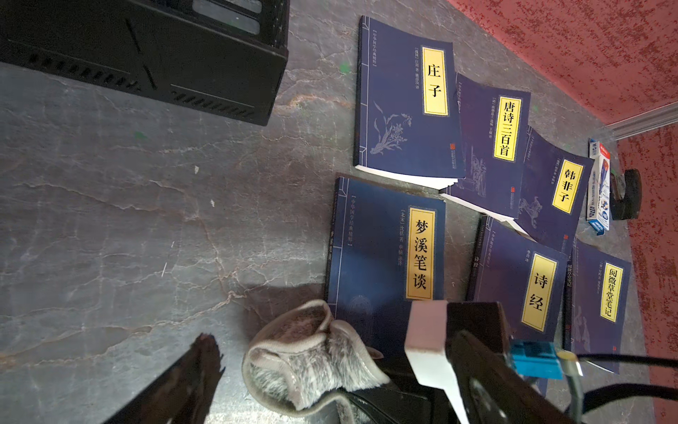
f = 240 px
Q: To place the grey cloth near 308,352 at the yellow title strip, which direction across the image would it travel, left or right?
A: right
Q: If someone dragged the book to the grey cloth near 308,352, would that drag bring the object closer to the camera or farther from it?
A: closer
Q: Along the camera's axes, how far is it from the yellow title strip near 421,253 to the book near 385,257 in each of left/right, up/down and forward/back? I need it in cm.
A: 4.5 centimeters to the left; 0.1 centimeters down; 1.9 centimeters back
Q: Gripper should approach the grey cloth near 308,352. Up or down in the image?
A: down
